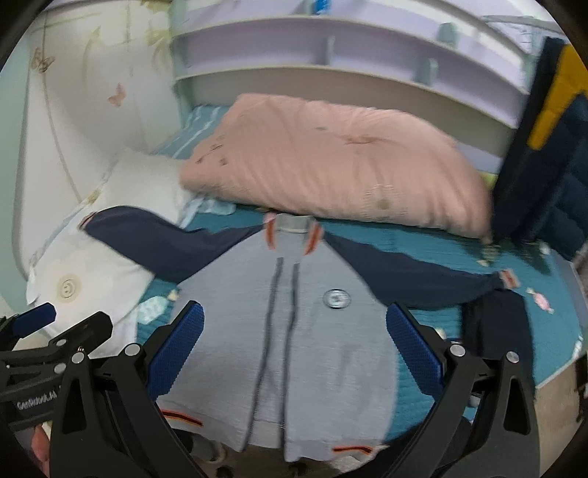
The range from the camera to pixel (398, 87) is 30.4 in.
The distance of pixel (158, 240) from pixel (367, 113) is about 30.7 in.
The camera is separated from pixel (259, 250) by 21.7 in.
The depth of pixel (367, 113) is 27.2 in.
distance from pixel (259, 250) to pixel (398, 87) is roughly 36.7 in
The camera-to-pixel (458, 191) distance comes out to 20.1 in.
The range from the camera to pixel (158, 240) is 20.2 in.
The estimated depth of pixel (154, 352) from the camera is 2.6 in.
